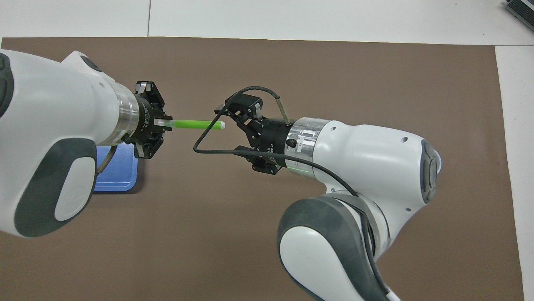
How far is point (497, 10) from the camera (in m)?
0.964
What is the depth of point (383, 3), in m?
0.962
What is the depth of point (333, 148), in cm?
35.8
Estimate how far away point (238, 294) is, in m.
0.819
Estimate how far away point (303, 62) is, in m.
0.930
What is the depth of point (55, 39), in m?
0.932
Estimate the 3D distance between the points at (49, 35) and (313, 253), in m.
1.114
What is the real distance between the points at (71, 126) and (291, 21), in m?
0.818
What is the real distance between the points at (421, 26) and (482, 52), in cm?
21.6
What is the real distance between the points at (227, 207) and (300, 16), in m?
0.659
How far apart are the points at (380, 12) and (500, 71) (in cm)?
43.2
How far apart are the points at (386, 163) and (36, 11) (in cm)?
119.2
